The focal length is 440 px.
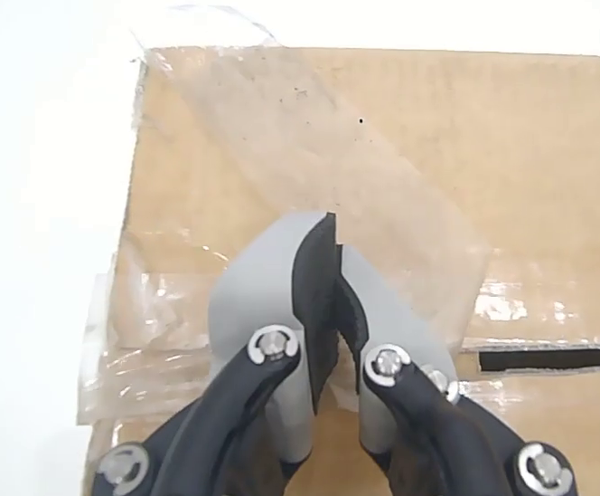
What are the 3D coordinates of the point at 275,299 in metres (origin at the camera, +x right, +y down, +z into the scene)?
(-0.006, 0.012, 0.100)

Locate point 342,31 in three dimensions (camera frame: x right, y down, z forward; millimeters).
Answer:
(38, -191, 377)

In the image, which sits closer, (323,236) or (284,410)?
(284,410)

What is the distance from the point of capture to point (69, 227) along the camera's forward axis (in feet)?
1.080

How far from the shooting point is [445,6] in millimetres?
382

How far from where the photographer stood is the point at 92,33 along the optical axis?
1.266ft

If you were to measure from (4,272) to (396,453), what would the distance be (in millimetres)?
329

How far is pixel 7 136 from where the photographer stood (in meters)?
0.355

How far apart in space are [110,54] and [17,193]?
14.0cm

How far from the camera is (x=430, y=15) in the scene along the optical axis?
0.380 m

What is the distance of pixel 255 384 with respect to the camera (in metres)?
0.083

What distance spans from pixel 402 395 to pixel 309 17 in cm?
38.2

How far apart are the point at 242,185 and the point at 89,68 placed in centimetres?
29.8

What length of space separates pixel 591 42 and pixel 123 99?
0.418m

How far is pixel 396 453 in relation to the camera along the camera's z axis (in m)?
0.086

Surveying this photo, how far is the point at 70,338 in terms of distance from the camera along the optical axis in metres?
0.303

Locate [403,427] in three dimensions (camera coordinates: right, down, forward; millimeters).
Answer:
(20, 34, 80)

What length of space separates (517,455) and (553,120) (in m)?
0.137

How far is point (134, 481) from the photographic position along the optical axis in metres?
0.072
